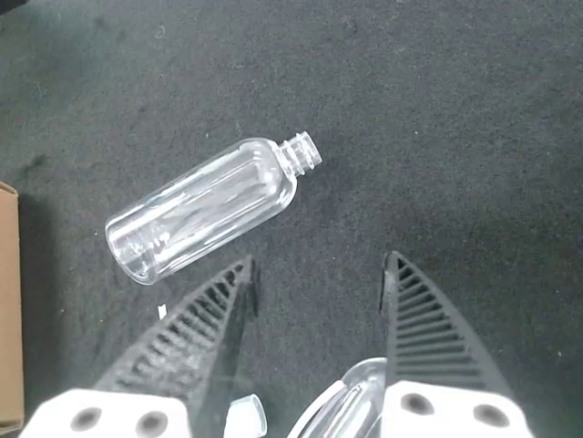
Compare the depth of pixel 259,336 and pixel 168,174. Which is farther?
Pixel 168,174
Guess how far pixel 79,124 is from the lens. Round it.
30 cm
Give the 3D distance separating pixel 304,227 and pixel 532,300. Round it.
11 cm
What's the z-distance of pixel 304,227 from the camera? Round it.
22 cm
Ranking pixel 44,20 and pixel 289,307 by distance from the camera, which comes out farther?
Pixel 44,20
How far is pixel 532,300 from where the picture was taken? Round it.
18 cm
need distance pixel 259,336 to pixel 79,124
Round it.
20 cm
